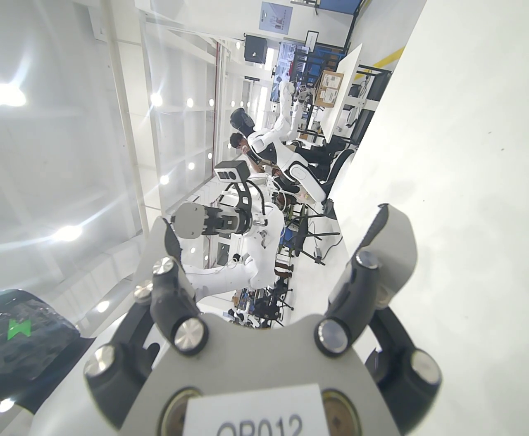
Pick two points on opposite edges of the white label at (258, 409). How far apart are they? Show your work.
Physical span ≈ 3.1 cm
Edge pixels: (187, 409), (323, 409)
Span in the image = 323 - 187 = 136 px
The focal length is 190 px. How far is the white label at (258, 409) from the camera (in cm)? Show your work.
Distance = focal length * physical span / span in the image = 190 * 3.1 / 136 = 4.3 cm
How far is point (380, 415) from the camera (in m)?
0.04
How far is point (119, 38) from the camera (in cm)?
292.4
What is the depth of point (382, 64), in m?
2.19
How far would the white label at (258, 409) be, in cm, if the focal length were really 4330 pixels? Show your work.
Distance = focal length * physical span / span in the image = 4330 * 3.1 / 136 = 98.7 cm
